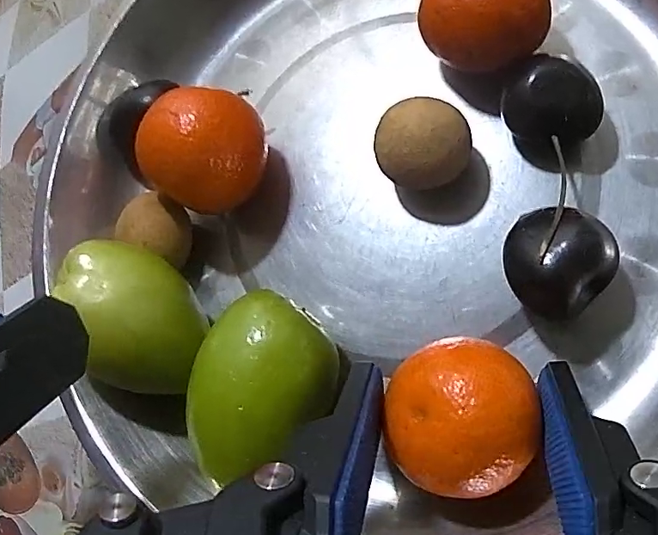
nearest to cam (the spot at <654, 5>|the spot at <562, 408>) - the spot at <562, 408>
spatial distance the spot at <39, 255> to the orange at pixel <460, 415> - 13.7 centimeters
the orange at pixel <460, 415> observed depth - 10.1 centimeters
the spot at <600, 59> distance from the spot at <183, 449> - 16.7 centimeters
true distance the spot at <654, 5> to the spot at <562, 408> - 12.0 centimeters
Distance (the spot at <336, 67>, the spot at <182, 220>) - 6.9 centimeters
